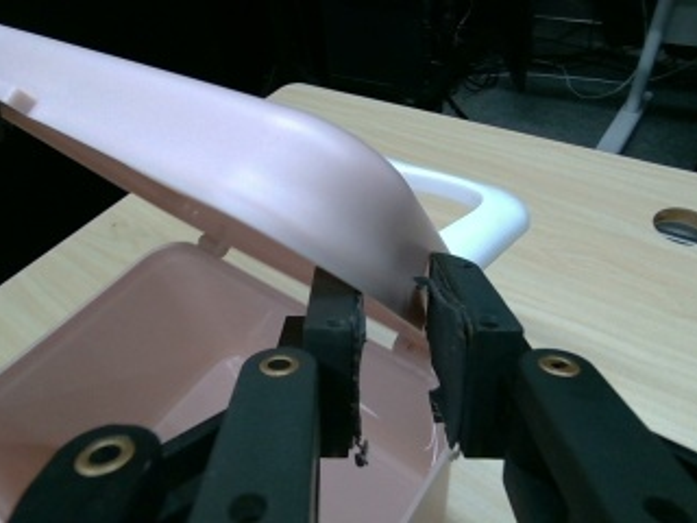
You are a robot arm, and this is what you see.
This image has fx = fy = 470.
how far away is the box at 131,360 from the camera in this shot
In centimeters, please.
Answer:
Approx. 31.2 cm.
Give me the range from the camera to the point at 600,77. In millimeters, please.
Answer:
Approx. 1772 mm.
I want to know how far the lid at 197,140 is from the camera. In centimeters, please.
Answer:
Approx. 8.4 cm.
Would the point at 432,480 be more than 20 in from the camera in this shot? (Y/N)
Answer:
N.
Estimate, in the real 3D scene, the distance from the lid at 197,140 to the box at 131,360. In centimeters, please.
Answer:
Approx. 27.0 cm.
